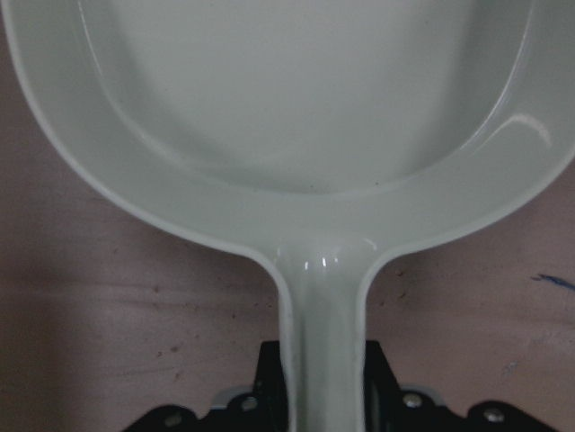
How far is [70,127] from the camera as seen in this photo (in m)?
0.16

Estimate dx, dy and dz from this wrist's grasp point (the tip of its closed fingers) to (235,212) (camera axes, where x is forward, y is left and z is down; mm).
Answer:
(22, 35, -59)

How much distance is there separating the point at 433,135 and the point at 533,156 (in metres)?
0.05

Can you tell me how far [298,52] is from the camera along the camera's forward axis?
0.670 ft

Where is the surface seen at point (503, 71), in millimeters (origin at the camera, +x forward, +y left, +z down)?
(194, -100, -67)

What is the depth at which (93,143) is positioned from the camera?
16.7 cm

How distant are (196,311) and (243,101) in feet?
0.41

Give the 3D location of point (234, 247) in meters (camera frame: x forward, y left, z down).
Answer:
(0.155, 0.021, 0.011)

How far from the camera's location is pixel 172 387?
0.26 metres

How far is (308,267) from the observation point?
0.517 feet

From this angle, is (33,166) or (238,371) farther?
(238,371)

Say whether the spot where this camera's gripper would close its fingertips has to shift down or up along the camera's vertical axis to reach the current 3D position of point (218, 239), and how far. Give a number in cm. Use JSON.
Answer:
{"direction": "up", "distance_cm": 4.9}

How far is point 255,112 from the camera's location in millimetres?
208

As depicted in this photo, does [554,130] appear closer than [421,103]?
Yes

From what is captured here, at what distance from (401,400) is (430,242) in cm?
6.2

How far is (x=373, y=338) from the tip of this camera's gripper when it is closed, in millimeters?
107

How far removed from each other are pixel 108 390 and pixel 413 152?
231 mm

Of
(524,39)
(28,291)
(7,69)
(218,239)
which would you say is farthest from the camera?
(28,291)

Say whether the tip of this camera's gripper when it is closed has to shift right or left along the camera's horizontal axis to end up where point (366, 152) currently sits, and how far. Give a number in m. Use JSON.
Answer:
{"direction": "right", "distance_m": 0.027}

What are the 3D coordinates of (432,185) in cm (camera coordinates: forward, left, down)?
(19.1, -6.5, -1.4)

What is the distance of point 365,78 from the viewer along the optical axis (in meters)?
0.21

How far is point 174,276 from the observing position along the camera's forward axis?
0.24 m

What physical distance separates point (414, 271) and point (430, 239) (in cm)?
9.6

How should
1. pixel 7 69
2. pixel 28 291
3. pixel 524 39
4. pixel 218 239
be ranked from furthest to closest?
pixel 28 291
pixel 7 69
pixel 524 39
pixel 218 239

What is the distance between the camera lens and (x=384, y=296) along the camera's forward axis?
251mm

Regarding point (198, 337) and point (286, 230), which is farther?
point (198, 337)

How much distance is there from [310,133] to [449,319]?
0.473 ft
